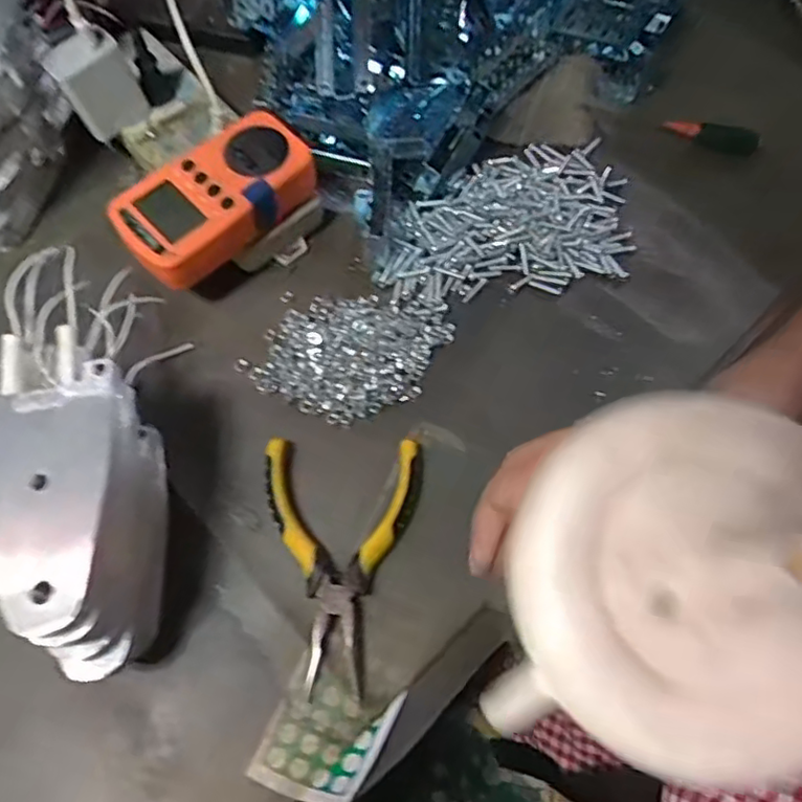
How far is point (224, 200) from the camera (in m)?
0.41
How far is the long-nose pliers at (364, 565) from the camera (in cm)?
37.9
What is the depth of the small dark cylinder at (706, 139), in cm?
51.4
